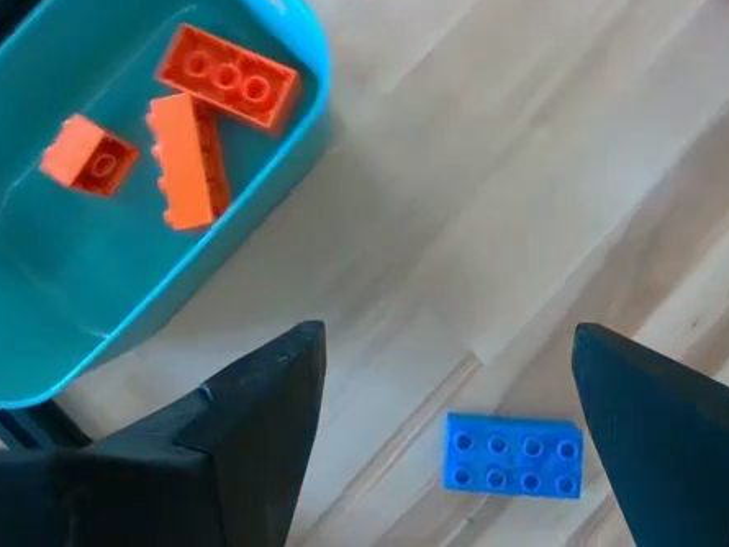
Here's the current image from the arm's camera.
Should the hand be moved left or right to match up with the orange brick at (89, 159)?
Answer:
Left, as far as I can tell.
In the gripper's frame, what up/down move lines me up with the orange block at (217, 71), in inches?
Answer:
Move the gripper 2.1 in up.
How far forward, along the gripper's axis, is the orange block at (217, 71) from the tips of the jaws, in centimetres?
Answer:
18.7 cm forward.
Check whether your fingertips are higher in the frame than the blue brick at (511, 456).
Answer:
Yes.
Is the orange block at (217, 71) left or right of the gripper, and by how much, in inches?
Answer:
From here, 4.3 in left.
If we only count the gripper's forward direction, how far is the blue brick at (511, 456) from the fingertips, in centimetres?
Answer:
11.4 cm or so.
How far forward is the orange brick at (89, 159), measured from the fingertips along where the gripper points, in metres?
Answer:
Approximately 0.169 m.
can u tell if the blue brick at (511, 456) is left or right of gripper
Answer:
For the blue brick at (511, 456), it's right.
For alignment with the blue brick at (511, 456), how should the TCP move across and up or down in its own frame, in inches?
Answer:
You'd move 1.5 in right and 4.9 in down.
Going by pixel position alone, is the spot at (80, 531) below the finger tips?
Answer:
Yes.
